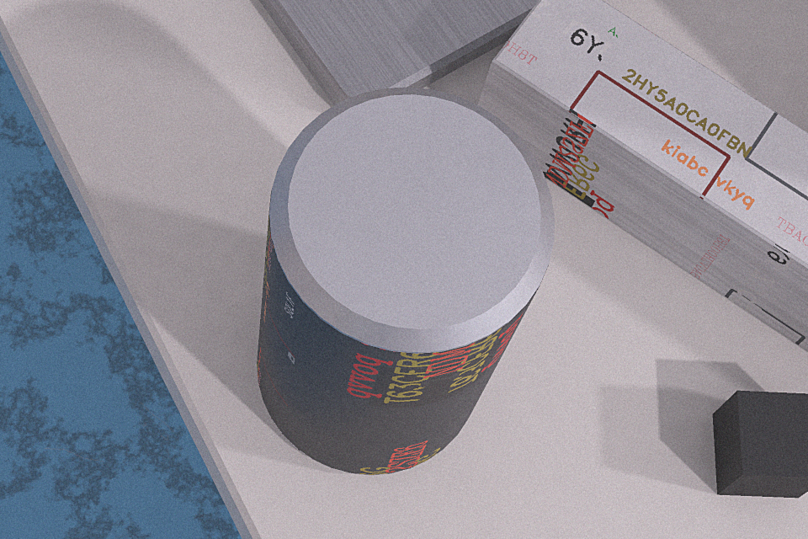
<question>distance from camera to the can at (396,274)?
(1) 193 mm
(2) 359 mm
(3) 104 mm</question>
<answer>2</answer>
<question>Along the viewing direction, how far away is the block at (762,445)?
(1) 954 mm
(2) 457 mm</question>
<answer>2</answer>
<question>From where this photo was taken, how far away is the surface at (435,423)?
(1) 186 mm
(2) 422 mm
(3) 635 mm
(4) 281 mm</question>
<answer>2</answer>
